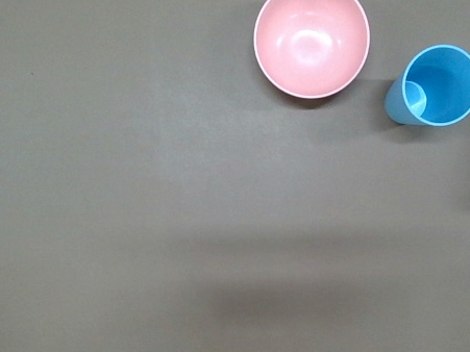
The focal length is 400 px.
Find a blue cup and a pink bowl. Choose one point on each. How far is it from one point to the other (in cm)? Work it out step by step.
Blue cup: at (435, 93), depth ≈ 50.0 cm
Pink bowl: at (312, 26), depth ≈ 49.9 cm
Difference in the image plane ≈ 17.4 cm
Depth difference = 50.0 − 49.9 = 0.1 cm
Total distance = √(difference in the image plane² + depth difference²) = √(17.4² + 0.1²) = 17.4 cm
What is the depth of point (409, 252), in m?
0.55
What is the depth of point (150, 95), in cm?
52.9
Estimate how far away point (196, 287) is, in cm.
55.8
